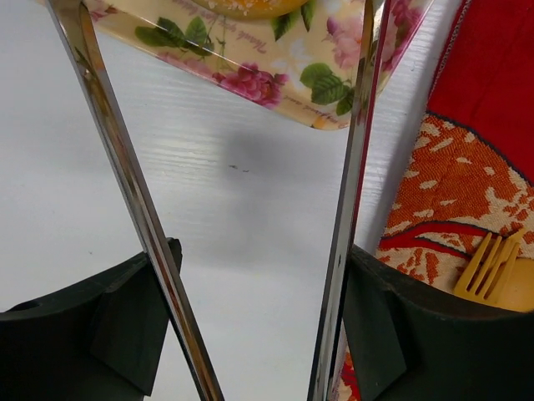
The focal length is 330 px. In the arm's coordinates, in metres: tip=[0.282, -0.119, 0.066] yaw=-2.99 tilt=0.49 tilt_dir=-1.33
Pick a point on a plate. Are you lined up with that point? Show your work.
Plate: pixel (292, 63)
Spot straight below the gripper: (263, 197)
Gap right in the picture ≈ 0.016 m
Gap up in the picture ≈ 0.074 m
Picture right, in the arm's axes = (cos(yaw), sin(yaw)) = (cos(-2.99), sin(-2.99)) = (-0.989, -0.151)
Picture up, in the arm's axes = (-sin(yaw), cos(yaw)) = (0.151, -0.989)
Move = gap right × picture right + gap up × picture up = 0.016 × (-0.989, -0.151) + 0.074 × (0.151, -0.989) = (-0.005, -0.076) m
Target = tip + move = (0.282, -0.119) + (-0.005, -0.076) = (0.277, -0.195) m
Distance to move = √((-0.005)² + (-0.076)²) = 0.076 m
Lined up (within 0.02 m)? 0.076 ≥ 0.02, so no
